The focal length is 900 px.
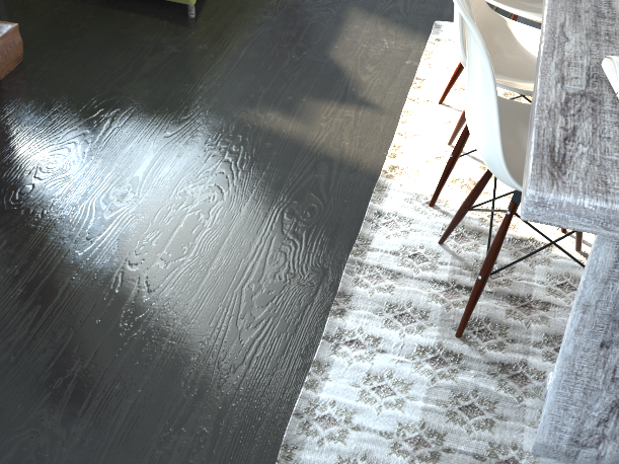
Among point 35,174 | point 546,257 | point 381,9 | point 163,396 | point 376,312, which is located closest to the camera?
point 163,396

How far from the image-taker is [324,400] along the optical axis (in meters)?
2.03

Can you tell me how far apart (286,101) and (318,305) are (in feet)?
3.65

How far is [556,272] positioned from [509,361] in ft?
1.36

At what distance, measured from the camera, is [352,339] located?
2193 millimetres

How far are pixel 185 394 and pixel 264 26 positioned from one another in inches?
82.5

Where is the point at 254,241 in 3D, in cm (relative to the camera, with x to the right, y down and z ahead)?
(-15, 3, 252)

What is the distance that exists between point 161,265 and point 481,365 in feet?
2.87

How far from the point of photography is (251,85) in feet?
10.8

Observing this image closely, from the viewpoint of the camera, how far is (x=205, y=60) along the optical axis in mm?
3441

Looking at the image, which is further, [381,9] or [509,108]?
[381,9]

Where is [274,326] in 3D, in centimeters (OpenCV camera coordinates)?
(-9, 24, 223)

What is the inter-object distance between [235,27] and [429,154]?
1.19 meters

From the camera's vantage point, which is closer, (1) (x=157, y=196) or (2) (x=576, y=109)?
(2) (x=576, y=109)

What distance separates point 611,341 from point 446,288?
2.28ft

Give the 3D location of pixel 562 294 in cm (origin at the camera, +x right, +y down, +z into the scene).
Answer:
(67, 16, 240)

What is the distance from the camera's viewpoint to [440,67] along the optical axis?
3.47 meters

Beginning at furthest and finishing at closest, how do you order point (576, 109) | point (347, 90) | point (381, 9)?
1. point (381, 9)
2. point (347, 90)
3. point (576, 109)

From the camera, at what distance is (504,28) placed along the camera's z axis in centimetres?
273

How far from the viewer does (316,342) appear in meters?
2.19

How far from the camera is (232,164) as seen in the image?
284 cm

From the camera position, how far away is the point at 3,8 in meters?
3.74

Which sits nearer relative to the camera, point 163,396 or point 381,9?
point 163,396
